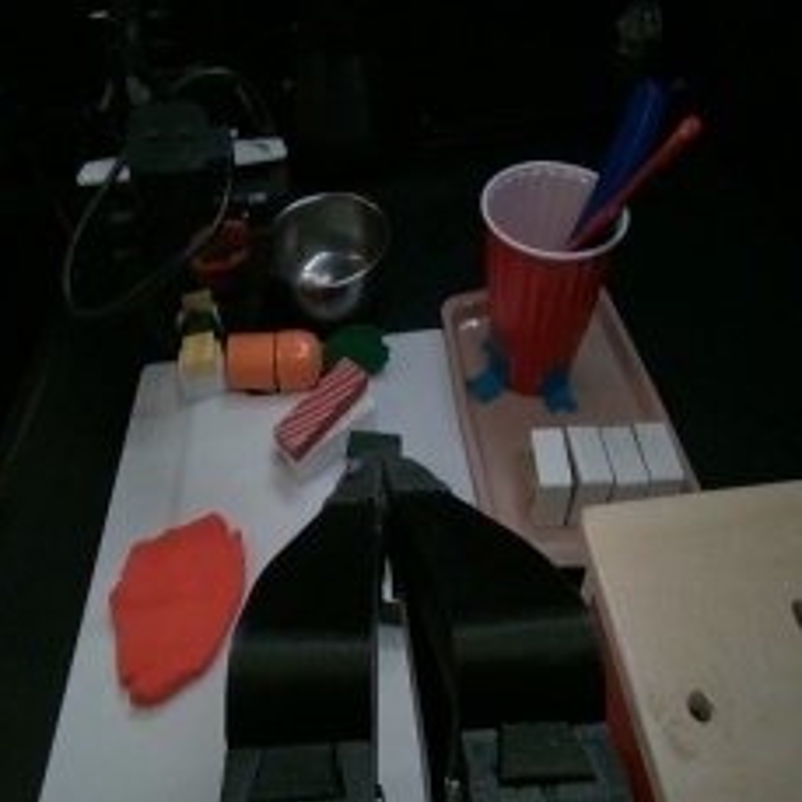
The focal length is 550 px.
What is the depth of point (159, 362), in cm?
49.0
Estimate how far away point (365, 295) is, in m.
0.476
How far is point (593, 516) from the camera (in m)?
0.243
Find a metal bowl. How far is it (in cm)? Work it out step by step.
Position in the image: (334, 239)
Edges: (297, 303), (349, 192)
Span in pixels = √((349 - 297)² + (303 - 192)²) = 123 px
Physical span ≈ 11.7 cm
Depth = focal length · physical span / span in pixels = 550 · 11.7 / 123 = 52.3 cm
